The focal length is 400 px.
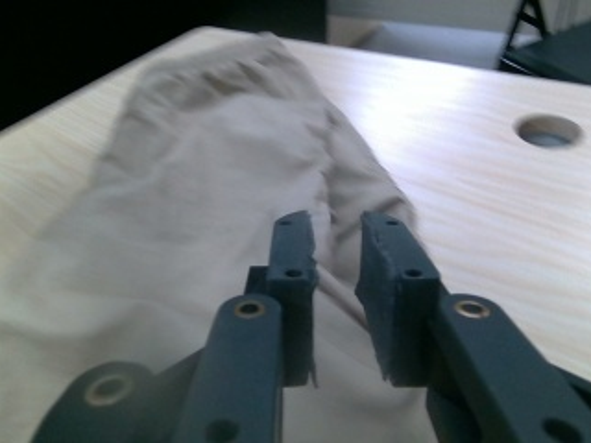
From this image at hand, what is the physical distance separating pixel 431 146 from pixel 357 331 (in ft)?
0.631

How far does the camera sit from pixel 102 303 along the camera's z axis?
0.892 ft

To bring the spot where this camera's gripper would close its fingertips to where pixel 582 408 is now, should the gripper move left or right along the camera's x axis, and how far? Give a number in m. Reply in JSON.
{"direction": "right", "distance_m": 0.025}

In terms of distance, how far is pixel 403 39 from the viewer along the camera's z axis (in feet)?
6.231

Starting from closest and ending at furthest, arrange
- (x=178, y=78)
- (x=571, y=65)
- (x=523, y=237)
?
(x=523, y=237) < (x=178, y=78) < (x=571, y=65)

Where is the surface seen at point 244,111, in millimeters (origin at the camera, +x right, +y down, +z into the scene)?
(-51, -110, 403)

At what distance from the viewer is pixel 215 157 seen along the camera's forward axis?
14.36 inches

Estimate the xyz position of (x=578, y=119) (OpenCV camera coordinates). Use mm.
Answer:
(240, -87, 334)

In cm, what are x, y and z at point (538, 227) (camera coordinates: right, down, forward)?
(16.0, 0.4, 26.2)

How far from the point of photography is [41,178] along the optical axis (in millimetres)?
416

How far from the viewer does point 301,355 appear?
8.1 centimetres

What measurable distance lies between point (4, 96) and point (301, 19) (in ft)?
3.130

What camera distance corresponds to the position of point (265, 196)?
0.319m

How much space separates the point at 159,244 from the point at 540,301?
256mm

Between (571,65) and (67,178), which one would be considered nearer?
(67,178)

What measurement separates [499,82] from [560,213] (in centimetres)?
18.6

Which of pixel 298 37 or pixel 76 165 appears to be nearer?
pixel 76 165

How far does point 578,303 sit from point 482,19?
144.1cm

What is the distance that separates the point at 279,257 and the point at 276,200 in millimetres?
229

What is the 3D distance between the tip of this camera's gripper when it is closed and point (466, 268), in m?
0.170

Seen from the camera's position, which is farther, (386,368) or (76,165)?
(76,165)

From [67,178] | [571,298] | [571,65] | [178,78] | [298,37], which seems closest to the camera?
[571,298]

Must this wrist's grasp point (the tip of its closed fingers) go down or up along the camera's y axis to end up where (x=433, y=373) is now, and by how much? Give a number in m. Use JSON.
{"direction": "down", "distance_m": 0.021}

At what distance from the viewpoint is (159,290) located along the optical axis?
10.76 inches

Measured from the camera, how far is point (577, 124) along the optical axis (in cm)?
33.0

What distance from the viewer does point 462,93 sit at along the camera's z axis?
39.2 cm

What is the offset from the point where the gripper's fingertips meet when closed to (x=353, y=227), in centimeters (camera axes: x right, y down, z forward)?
(3.0, -0.4, 16.8)
